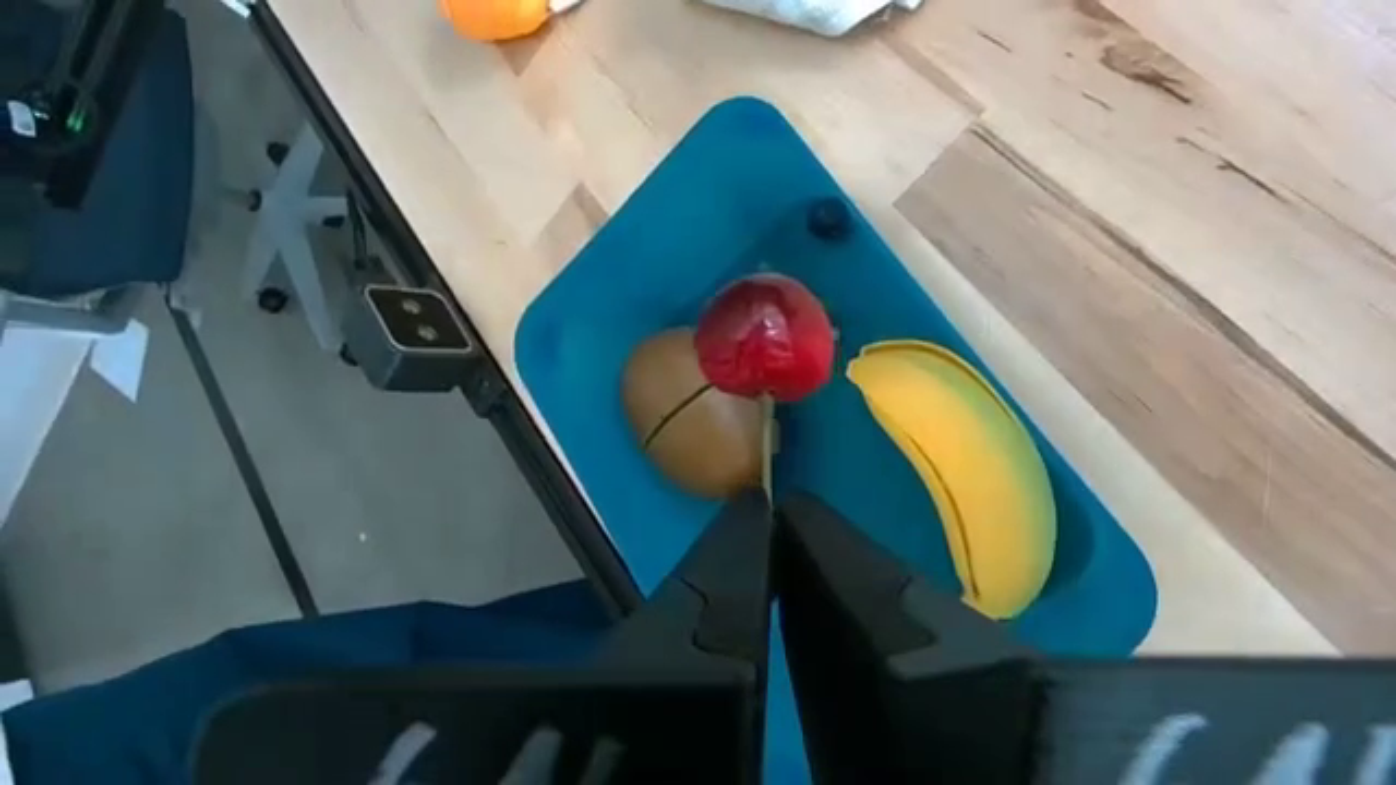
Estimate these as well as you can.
1. Range to the small dark berry at (825, 219)?
(a) 26 cm
(b) 19 cm
(c) 13 cm
(d) 9 cm
(a)
2. The yellow banana or the red berry at (762, 345): which one is nearer the camera?
(a) the red berry
(b) the yellow banana
(a)
